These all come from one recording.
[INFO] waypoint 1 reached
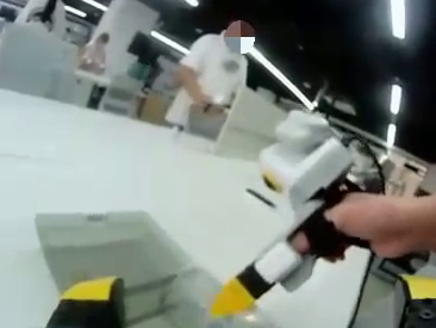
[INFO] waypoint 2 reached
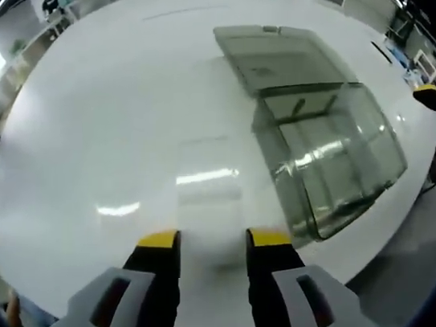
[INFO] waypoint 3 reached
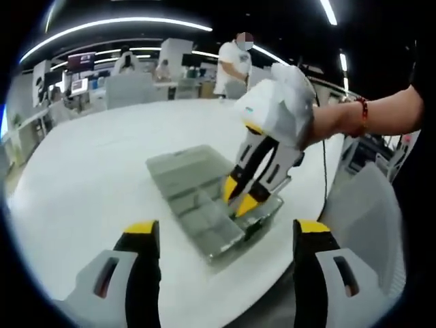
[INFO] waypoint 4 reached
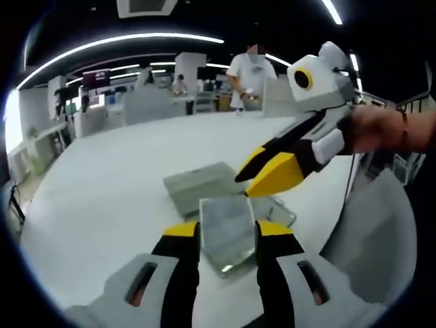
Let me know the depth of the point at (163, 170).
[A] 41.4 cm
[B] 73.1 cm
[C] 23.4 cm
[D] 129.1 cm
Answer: A
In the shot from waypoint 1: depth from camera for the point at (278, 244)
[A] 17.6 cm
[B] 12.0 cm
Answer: A
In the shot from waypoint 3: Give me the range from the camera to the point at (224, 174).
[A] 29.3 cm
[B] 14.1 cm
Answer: A
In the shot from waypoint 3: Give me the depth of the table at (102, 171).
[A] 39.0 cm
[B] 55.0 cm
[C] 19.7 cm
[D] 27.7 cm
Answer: D
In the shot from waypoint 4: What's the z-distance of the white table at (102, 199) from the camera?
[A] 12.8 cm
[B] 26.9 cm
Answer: B
